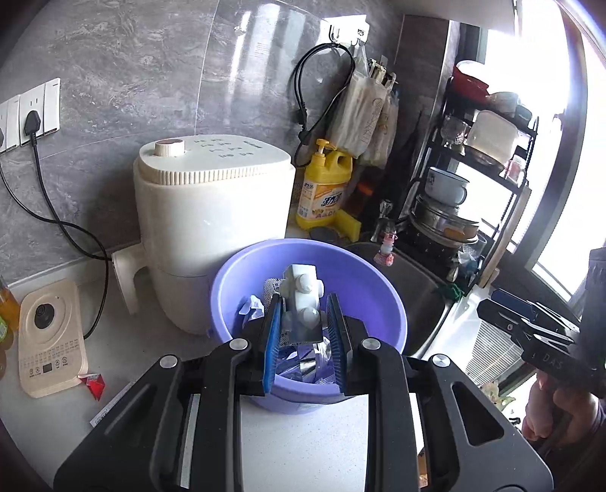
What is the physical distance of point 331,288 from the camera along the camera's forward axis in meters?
0.307

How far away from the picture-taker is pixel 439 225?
55.5 centimetres

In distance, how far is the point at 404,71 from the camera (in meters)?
0.550

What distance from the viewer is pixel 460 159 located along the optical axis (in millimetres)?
503

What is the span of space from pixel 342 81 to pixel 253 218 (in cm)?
48.7

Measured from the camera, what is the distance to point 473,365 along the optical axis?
33.6 centimetres

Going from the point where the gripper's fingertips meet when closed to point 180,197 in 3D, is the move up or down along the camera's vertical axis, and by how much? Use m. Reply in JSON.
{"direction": "up", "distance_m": 0.077}

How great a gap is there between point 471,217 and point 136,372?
826mm

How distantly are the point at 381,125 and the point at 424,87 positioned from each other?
0.219 meters

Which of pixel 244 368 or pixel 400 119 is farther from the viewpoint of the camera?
pixel 400 119

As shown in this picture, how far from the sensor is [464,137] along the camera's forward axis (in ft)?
1.606

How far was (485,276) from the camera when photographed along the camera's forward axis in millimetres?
484

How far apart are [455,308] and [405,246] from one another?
0.233 metres

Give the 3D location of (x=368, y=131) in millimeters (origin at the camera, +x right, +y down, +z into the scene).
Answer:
(171, -287, 539)

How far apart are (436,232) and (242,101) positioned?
22.38 inches

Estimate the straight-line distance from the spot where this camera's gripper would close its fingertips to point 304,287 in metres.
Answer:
0.018

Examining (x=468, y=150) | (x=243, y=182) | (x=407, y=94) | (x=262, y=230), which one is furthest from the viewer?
(x=407, y=94)

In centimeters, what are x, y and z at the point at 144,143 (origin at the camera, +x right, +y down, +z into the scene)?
(-27.0, -17.1, 30.6)

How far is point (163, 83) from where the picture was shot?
26.6 cm

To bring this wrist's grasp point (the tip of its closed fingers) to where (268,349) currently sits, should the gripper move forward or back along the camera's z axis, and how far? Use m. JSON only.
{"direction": "back", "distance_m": 0.054}

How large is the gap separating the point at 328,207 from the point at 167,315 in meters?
0.466

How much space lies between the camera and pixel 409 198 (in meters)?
0.672

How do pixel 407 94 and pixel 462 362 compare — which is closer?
pixel 462 362

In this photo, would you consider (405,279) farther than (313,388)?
Yes

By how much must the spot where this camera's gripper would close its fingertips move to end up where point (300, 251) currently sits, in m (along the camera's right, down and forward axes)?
(-0.002, -0.024, 0.164)

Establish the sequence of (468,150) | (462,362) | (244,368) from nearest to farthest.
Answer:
(244,368) → (462,362) → (468,150)

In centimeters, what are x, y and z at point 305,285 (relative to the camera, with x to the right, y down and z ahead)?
(0.2, 2.2, 11.8)
